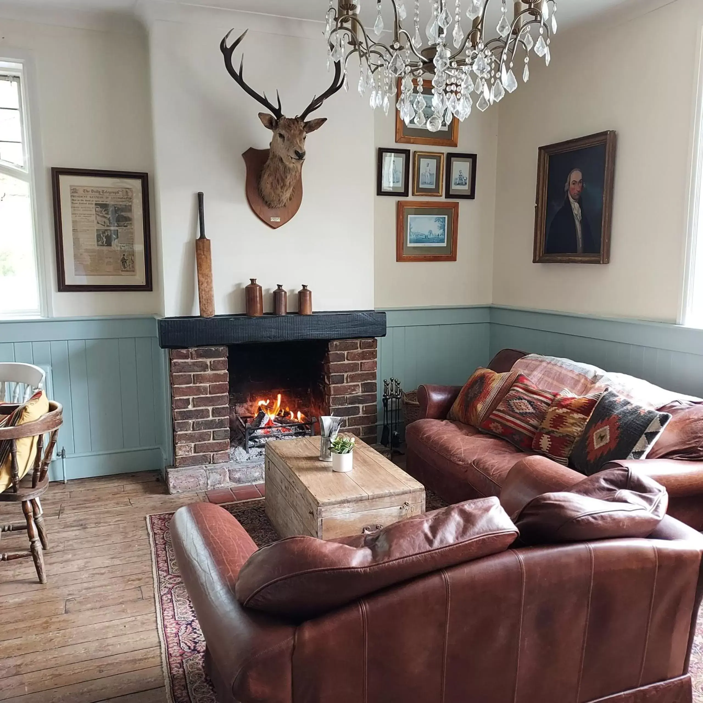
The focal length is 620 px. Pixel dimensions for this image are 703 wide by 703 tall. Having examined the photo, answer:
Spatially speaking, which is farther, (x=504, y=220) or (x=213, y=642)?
(x=504, y=220)

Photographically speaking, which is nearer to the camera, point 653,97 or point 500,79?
point 500,79

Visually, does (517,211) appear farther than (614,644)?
Yes

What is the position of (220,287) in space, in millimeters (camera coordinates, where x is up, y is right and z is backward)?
(389, -800, -3783)

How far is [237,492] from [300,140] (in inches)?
82.8

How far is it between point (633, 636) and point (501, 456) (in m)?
1.51

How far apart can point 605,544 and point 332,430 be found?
1.63 metres

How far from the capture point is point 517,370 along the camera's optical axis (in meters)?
3.72

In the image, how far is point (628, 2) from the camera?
11.2ft

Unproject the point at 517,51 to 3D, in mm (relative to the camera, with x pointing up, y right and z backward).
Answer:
(2100, 1160, -4332)

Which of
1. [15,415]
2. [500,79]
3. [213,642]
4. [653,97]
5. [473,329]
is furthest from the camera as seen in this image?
[473,329]

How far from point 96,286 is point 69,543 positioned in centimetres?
158

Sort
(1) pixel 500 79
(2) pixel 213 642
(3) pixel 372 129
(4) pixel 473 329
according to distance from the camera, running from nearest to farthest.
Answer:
(2) pixel 213 642 < (1) pixel 500 79 < (3) pixel 372 129 < (4) pixel 473 329

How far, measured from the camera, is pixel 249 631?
129 centimetres

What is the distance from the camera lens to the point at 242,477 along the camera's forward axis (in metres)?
3.89

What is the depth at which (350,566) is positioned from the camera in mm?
1300

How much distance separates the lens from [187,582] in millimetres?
1656

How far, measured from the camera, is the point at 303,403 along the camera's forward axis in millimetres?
4395

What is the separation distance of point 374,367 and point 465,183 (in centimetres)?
160

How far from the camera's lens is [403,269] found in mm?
4598

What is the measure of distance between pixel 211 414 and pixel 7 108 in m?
2.19

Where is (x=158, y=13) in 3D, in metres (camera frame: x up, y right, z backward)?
(1.89, -1.08, -3.45)

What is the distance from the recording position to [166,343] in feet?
11.8
